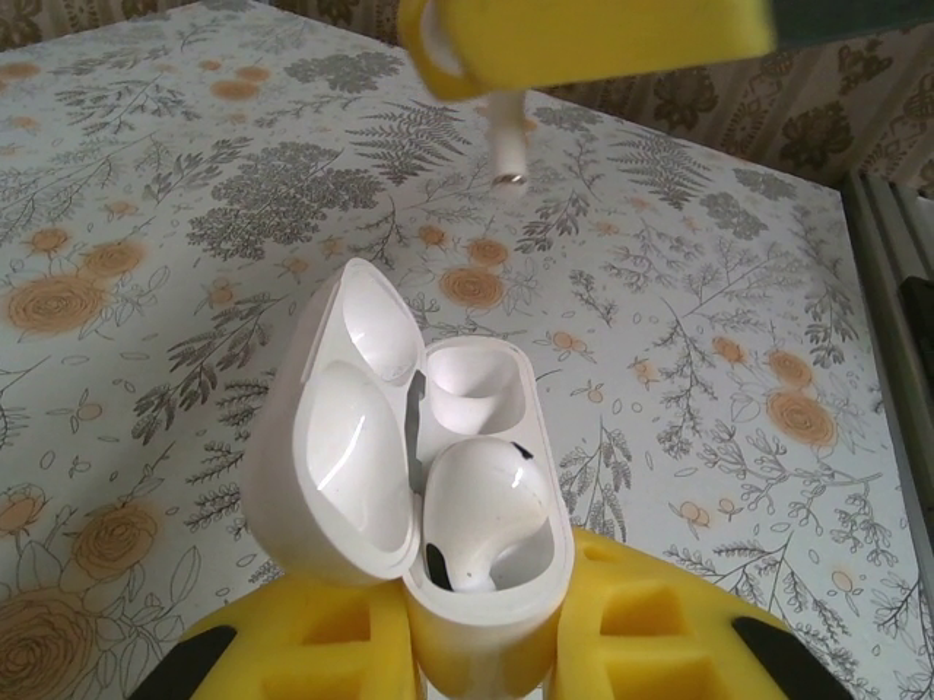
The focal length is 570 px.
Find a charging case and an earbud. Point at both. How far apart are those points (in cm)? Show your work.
Charging case: pixel (339, 460), depth ≈ 6.4 cm
Earbud: pixel (488, 499), depth ≈ 6.5 cm
Gap in the image plane ≈ 1.7 cm
Depth gap = 6.5 - 6.4 = 0.1 cm
Straight-line distance = sqrt(gap in the image plane^2 + depth gap^2) = sqrt(1.7^2 + 0.1^2) = 1.7 cm
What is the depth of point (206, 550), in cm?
21.2
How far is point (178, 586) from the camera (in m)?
0.201
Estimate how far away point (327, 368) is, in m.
0.072
